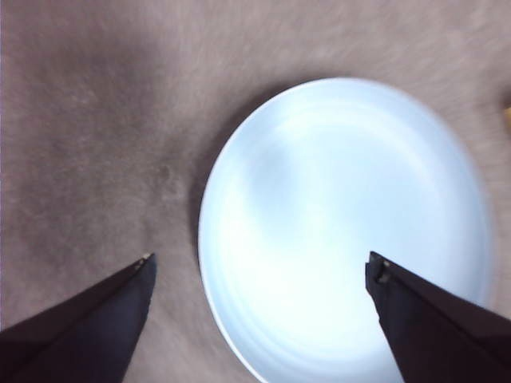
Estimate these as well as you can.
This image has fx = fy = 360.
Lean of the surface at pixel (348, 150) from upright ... 86°
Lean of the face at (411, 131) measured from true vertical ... 53°
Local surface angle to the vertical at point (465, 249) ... 56°
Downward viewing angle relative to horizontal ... 72°
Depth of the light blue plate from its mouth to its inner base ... 2 centimeters
